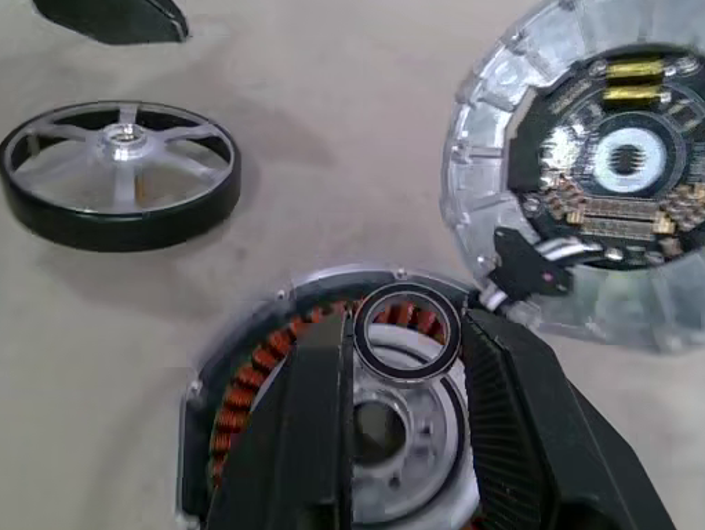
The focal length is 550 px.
From where the picture was taken, the surface at 471,141 is about 15.1 centimeters away.
From the lens, the spoked rotor at 119,175 is about 18.9 centimeters away.
Straight-line distance, the spoked rotor at 119,175 to the surface at 683,294: 17.3 centimeters.
The surface at 475,396 lies at roughly 8.8 centimeters from the camera.
The estimated depth of the surface at 640,418 from the camera is 14.6 centimeters.
